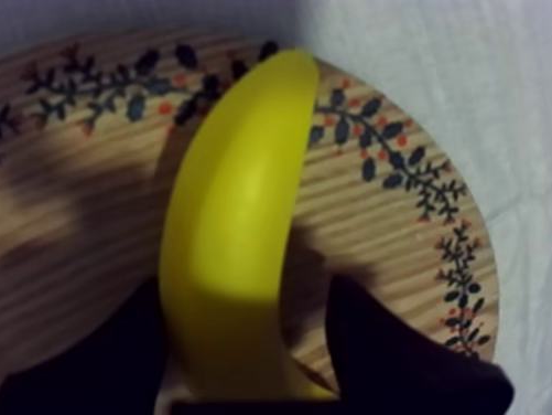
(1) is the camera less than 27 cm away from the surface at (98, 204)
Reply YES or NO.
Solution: YES
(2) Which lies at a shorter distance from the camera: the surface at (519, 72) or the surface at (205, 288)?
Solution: the surface at (205, 288)
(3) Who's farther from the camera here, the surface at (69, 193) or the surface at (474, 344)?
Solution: the surface at (474, 344)
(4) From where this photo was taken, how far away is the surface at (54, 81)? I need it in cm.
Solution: 10.6 cm
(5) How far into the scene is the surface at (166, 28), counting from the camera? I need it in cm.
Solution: 11.3 cm
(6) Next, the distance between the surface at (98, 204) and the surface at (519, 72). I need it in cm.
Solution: 19.2 cm
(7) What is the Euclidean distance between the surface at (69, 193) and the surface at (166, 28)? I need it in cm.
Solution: 5.8 cm
